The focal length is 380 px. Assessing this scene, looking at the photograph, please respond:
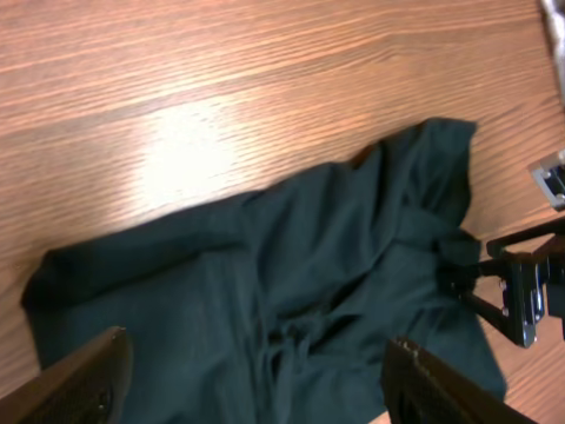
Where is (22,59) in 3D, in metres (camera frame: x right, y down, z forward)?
(-0.185, -0.109, 0.259)

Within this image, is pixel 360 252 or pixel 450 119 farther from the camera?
pixel 450 119

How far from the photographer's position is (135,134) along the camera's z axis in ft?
0.949

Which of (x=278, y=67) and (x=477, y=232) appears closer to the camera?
(x=278, y=67)

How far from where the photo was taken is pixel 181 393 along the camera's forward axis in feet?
0.974

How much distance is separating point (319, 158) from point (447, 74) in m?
0.173

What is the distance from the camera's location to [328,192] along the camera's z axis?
345 mm

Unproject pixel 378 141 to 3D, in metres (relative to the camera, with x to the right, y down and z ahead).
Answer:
(0.091, -0.067, 0.371)

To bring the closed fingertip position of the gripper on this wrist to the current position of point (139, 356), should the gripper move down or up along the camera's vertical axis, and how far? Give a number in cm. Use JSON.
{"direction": "down", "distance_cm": 7.7}

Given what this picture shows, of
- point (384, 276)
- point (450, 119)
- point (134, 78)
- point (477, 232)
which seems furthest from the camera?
point (477, 232)

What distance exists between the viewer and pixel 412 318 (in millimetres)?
368

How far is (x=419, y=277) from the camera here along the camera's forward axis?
36.8cm

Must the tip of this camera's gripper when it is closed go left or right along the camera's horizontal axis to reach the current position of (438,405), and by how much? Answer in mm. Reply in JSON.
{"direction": "right", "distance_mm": 35}

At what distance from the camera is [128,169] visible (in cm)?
28.8

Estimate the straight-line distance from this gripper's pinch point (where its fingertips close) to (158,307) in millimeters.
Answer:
221

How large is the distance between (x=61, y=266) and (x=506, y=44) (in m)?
0.491

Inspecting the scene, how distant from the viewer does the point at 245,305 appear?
0.316 metres

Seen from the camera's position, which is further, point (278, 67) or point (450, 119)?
point (450, 119)

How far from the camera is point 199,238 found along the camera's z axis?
12.06 inches

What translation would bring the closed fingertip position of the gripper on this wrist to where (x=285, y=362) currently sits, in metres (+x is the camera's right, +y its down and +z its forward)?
(0.009, 0.095, 0.234)

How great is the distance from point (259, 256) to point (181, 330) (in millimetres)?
86

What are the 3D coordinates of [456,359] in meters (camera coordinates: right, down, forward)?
(0.165, 0.141, 0.373)

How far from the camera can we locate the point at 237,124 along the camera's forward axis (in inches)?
12.56

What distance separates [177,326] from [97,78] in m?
0.200

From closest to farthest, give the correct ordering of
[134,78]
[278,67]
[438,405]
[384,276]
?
[438,405] → [134,78] → [278,67] → [384,276]

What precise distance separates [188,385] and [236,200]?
0.502 ft

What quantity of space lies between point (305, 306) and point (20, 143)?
257mm
